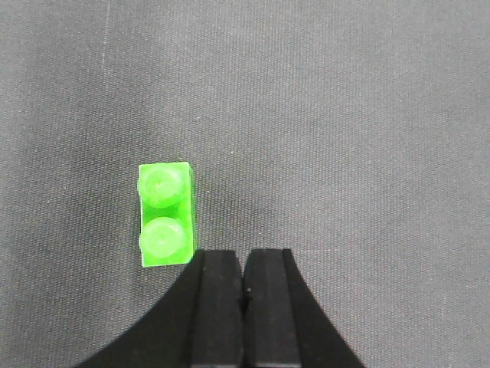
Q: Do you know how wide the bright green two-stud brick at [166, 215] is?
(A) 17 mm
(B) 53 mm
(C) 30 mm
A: C
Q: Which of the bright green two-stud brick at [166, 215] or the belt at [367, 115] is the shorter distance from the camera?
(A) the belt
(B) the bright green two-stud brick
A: B
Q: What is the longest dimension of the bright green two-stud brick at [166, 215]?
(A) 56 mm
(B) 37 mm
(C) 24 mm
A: A
